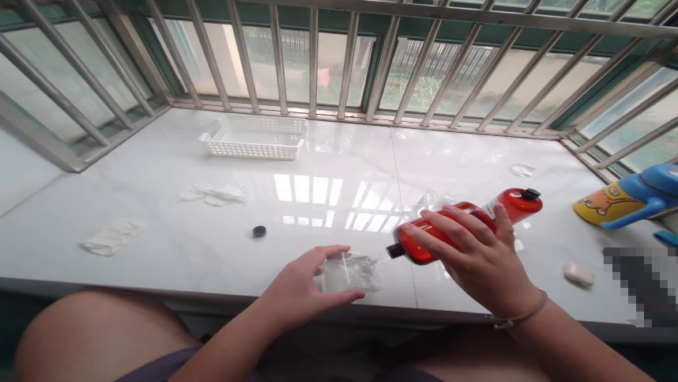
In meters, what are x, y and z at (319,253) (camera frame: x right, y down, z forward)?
(-0.028, 0.118, 0.384)

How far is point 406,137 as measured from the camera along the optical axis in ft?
2.841

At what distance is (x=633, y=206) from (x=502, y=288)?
1.597 ft

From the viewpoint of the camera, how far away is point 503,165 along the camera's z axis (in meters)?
0.970

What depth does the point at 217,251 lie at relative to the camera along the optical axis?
0.492 meters

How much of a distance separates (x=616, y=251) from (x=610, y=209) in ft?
0.386

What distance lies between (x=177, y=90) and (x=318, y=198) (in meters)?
0.917

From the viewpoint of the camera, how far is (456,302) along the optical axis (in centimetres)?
47.9

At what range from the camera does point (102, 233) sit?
1.627 ft

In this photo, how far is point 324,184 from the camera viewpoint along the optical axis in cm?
126.1

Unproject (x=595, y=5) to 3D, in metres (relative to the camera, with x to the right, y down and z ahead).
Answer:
(0.614, -0.579, 0.488)

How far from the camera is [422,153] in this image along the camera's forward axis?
966 mm

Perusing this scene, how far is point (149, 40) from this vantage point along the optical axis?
632 millimetres

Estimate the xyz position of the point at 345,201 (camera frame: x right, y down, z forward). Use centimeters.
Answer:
(4.9, 8.0, 162.3)

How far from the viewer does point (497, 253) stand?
309 millimetres

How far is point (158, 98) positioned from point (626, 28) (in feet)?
4.331
